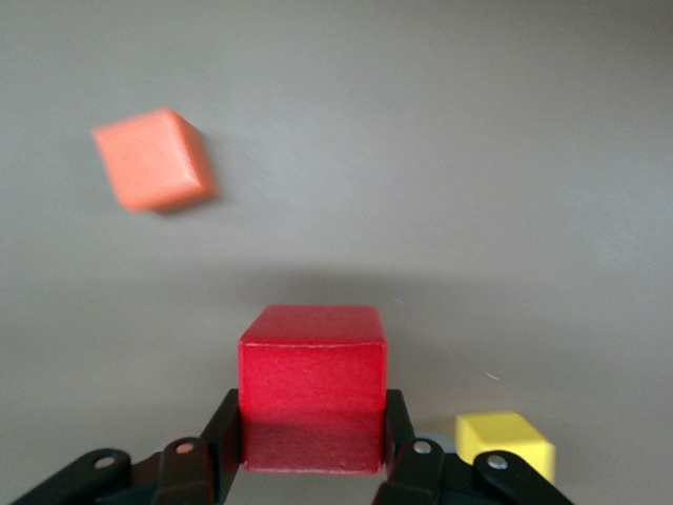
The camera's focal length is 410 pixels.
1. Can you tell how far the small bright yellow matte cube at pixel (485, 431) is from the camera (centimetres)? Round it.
30
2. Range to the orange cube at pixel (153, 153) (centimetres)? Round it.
25
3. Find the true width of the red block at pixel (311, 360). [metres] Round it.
0.05
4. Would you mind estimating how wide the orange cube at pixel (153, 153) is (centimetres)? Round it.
6
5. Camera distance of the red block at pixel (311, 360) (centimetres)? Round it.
14
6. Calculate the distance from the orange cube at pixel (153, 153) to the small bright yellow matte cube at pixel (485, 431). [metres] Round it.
0.30
